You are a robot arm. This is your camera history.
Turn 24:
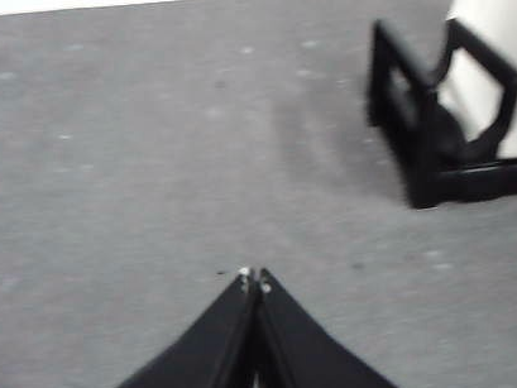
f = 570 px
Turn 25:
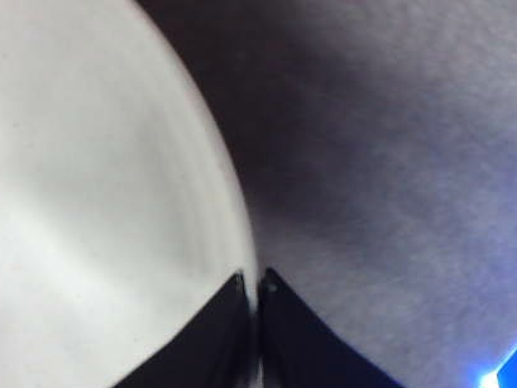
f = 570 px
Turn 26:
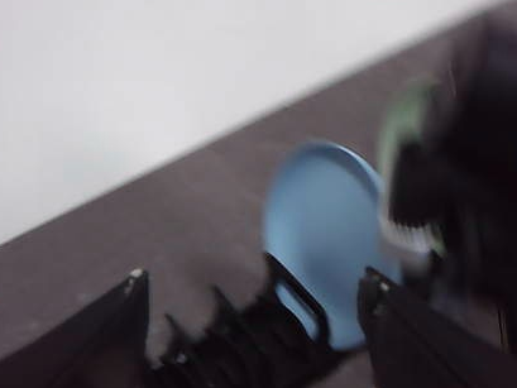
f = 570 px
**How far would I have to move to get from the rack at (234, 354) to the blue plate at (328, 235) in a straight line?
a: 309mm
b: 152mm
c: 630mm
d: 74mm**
b: 152mm

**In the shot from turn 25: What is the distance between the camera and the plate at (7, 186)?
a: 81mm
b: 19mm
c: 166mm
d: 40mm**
c: 166mm

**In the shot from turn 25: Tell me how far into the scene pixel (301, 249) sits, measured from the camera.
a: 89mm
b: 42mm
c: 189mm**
c: 189mm

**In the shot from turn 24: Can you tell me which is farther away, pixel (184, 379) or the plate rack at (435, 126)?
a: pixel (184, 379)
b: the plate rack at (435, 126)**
b: the plate rack at (435, 126)

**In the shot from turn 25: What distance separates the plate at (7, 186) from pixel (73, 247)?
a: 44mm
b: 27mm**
b: 27mm

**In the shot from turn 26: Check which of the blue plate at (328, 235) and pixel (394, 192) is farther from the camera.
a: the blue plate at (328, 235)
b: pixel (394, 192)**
a: the blue plate at (328, 235)

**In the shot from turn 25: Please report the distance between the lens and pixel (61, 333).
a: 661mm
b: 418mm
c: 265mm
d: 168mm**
d: 168mm

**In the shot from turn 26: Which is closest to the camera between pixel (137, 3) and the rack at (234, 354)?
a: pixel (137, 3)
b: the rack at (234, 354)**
b: the rack at (234, 354)

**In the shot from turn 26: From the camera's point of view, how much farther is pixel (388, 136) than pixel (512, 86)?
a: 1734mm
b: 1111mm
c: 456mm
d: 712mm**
c: 456mm

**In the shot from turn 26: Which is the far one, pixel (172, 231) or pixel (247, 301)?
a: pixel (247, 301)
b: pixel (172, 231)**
b: pixel (172, 231)

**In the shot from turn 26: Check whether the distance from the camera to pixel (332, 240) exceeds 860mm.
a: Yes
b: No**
b: No

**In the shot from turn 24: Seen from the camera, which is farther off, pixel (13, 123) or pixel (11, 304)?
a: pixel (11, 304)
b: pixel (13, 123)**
b: pixel (13, 123)

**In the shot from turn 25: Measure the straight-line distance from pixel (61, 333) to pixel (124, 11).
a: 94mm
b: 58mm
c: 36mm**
a: 94mm

